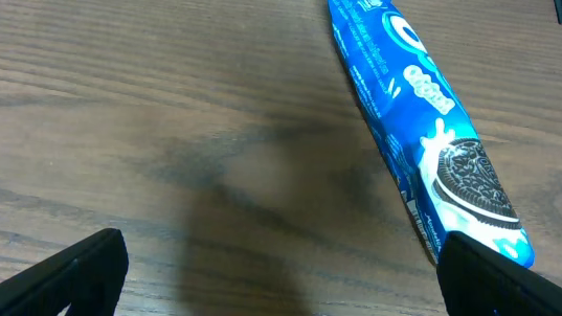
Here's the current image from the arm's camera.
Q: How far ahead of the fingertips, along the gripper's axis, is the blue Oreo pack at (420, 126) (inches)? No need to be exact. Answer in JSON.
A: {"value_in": 3}
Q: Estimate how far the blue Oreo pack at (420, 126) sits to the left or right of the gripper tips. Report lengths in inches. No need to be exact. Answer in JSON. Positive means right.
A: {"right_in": 3}
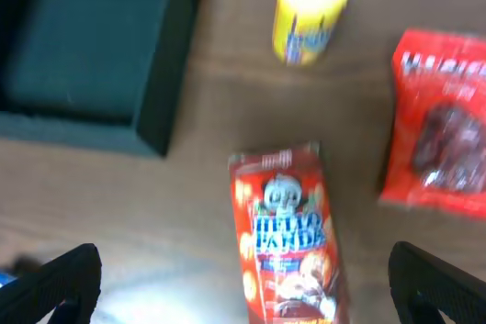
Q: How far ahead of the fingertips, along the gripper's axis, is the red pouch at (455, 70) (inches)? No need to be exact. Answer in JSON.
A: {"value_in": 8}
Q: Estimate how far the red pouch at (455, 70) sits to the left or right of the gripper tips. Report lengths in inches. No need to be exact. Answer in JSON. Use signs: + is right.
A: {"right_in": 8}
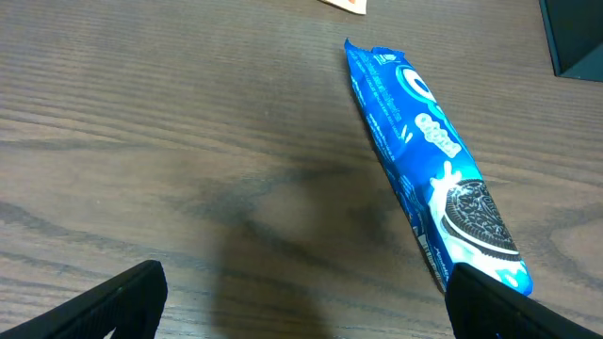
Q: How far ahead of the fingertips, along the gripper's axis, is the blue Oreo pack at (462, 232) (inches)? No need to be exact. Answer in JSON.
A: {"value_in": 2}
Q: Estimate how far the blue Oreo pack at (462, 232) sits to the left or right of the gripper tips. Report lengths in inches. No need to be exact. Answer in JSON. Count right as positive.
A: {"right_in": 3}
